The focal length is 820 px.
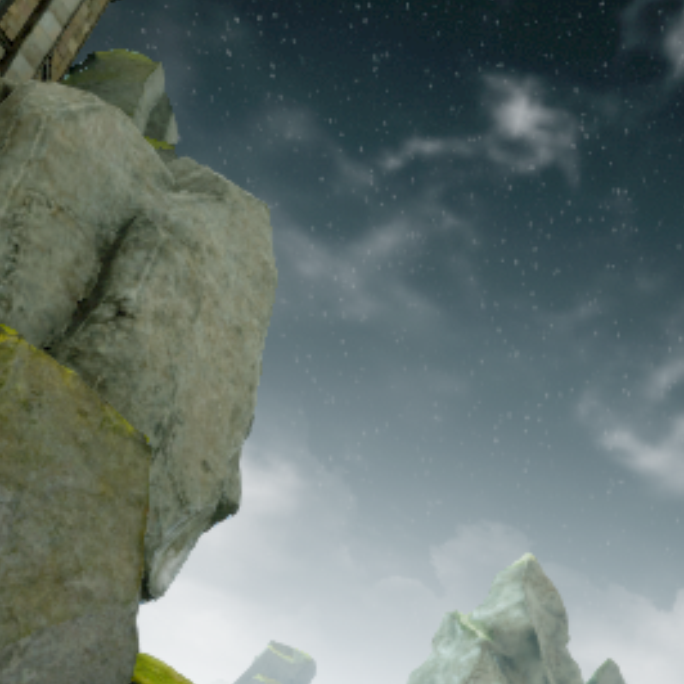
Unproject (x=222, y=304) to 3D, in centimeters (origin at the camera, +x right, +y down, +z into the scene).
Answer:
(-288, -80, 2014)

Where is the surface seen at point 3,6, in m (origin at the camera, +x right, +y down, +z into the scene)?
(-8.72, -8.52, 22.37)

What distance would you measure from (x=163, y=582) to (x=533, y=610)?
1967 inches

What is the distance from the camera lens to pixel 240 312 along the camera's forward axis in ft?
68.3

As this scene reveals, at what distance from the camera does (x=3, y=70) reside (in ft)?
71.1

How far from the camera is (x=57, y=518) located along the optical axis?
445 inches

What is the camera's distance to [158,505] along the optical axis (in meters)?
17.0

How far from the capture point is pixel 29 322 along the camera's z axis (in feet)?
52.4

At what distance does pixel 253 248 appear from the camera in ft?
71.9

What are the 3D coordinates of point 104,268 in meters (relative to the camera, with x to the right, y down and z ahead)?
(-4.97, -1.44, 17.57)

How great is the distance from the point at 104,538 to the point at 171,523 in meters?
5.71

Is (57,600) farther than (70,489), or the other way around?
(70,489)

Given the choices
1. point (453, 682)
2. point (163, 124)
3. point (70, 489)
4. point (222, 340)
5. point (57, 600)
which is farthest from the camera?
point (453, 682)

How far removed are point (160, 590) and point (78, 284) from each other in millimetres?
7082

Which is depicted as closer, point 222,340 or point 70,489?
point 70,489

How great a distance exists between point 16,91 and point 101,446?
8.52m

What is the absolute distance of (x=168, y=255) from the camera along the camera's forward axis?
18.3 metres

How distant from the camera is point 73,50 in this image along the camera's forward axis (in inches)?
999

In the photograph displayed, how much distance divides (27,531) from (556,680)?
5751cm

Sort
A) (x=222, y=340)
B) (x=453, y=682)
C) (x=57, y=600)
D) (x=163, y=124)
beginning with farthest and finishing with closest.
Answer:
(x=453, y=682), (x=163, y=124), (x=222, y=340), (x=57, y=600)

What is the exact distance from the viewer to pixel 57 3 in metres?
23.3

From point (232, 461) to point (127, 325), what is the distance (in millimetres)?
5972
